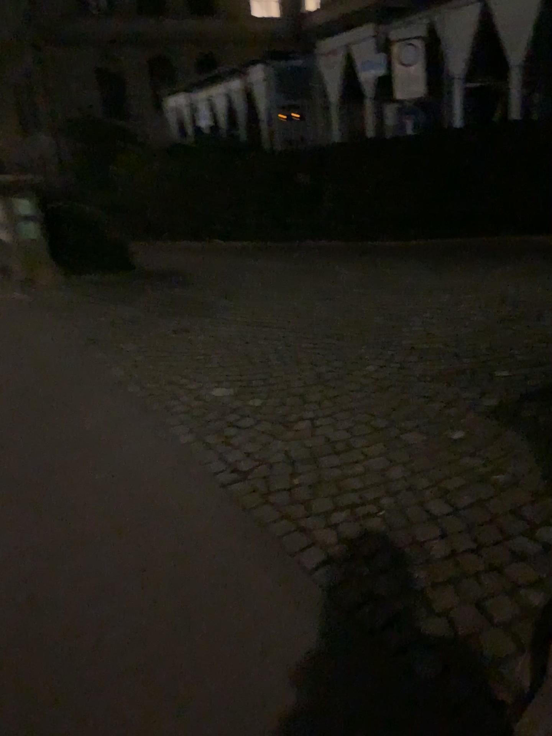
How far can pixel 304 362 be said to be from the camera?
12.5 ft

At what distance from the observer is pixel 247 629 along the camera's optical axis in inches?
69.7

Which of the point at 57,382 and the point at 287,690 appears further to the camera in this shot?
the point at 57,382

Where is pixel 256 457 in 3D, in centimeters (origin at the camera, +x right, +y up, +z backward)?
(-8, -43, -272)

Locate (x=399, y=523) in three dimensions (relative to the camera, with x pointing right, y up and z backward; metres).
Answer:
(0.44, -0.58, -2.16)

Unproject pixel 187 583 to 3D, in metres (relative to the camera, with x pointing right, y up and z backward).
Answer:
(-0.28, -0.73, -1.98)

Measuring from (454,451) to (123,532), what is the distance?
1.37m

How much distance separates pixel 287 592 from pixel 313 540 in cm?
26

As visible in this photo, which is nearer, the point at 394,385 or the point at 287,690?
the point at 287,690

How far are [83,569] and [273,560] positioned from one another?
66 cm

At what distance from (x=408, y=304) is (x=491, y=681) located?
3.59 m

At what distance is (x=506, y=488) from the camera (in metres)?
2.24

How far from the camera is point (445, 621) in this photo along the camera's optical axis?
1.71 metres

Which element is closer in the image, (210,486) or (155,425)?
(210,486)

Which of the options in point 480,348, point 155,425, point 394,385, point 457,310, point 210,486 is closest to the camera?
point 210,486

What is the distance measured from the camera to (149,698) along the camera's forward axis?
1588 mm

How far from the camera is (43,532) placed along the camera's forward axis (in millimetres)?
2330

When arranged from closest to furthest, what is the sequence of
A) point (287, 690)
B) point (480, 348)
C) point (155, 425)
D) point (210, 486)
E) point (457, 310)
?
1. point (287, 690)
2. point (210, 486)
3. point (155, 425)
4. point (480, 348)
5. point (457, 310)

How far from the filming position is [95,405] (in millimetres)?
3408

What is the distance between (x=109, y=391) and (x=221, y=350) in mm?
858

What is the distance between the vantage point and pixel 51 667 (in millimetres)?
1720

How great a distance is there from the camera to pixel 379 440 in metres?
2.75

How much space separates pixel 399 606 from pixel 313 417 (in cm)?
134
